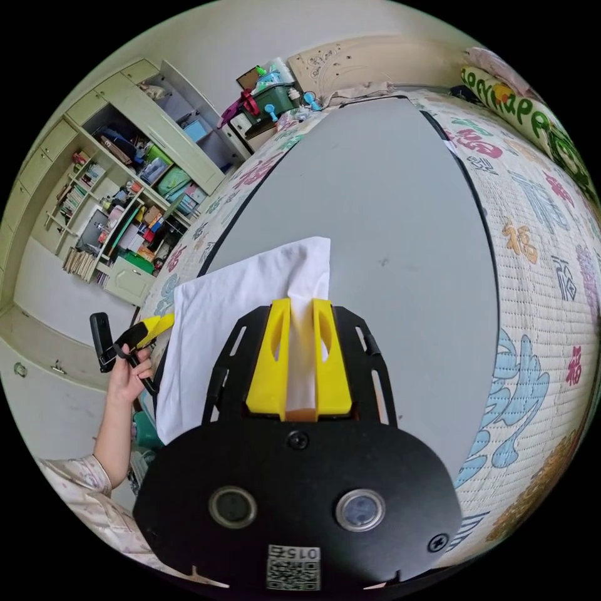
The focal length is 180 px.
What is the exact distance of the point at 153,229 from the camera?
263.4 cm

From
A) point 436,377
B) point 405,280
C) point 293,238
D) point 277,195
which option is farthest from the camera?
point 277,195

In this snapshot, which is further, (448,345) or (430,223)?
(430,223)

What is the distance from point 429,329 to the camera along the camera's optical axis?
0.200m

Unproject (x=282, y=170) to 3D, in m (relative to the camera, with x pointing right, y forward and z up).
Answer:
(-0.083, 0.657, 0.610)

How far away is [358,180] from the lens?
15.69 inches

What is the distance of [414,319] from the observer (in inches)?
8.47

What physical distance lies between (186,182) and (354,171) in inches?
158.59

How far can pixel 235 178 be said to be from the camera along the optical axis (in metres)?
1.073

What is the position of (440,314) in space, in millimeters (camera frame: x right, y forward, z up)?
(189, 200, -9)

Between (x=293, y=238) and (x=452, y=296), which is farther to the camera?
(x=293, y=238)

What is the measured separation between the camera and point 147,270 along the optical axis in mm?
2840

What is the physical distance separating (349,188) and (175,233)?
382.3 cm

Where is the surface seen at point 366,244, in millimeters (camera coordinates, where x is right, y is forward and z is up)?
(122, 308, 118)

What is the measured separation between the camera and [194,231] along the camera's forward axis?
3.073ft

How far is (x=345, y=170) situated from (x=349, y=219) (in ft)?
0.815

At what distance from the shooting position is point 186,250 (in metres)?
0.841

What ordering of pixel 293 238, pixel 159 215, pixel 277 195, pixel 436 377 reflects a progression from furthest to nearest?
pixel 159 215 > pixel 277 195 > pixel 293 238 > pixel 436 377

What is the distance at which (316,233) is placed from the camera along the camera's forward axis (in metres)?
0.380

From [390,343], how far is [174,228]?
4.001 m

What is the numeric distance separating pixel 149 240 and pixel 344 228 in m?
4.352

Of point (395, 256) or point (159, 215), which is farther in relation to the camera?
point (159, 215)

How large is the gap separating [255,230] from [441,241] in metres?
0.499
